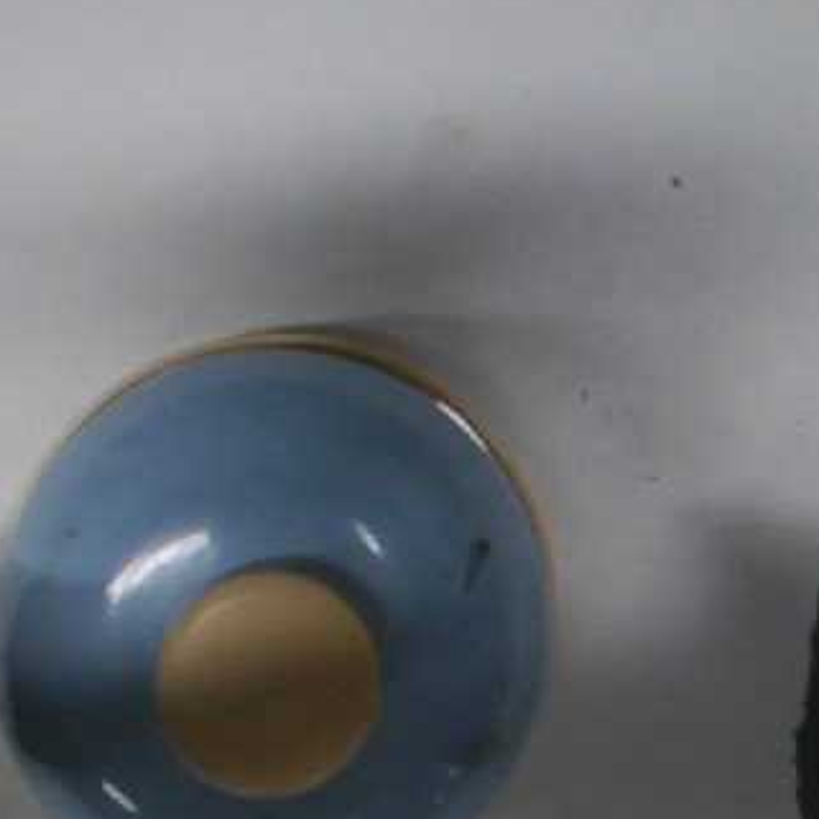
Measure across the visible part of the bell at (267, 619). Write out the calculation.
True span ≈ 5.6 cm
Edge pixels: (26, 499), (519, 745)
Span in pixels = √((519 − 26)² + (745 − 499)²) = 551 px
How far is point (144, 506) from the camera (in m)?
0.120
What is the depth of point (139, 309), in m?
0.155
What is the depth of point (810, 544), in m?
0.158
